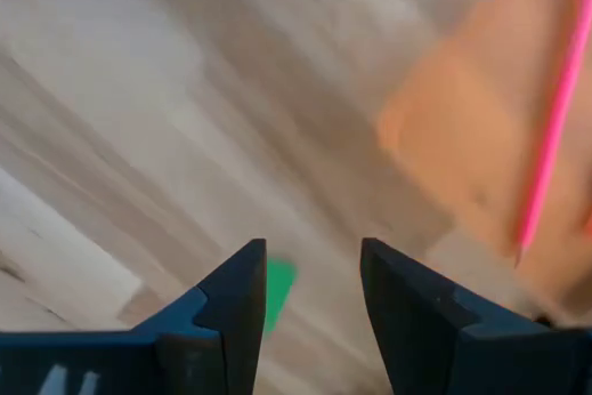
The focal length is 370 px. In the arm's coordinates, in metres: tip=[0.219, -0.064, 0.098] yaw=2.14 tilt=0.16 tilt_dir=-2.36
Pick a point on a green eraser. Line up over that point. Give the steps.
Green eraser: pixel (280, 268)
Spot straight below the gripper: (308, 184)
Error right in the image ≈ -0.016 m
Error up in the image ≈ -0.053 m
Image right, in the arm's axes = (cos(yaw), sin(yaw)) = (cos(2.14), sin(2.14)) = (-0.539, 0.842)
Image up, in the arm's axes = (-sin(yaw), cos(yaw)) = (-0.842, -0.539)
Move = error right × image right + error up × image up = -0.016 × (-0.539, 0.842) + (-0.053) × (-0.842, -0.539) = (0.053, 0.015) m
Target = tip + move = (0.219, -0.064) + (0.053, 0.015) = (0.272, -0.049) m
Distance to move = √(0.053² + 0.015²) = 0.055 m
Already lined up (within 0.02 m)? 0.055 ≥ 0.02, so no
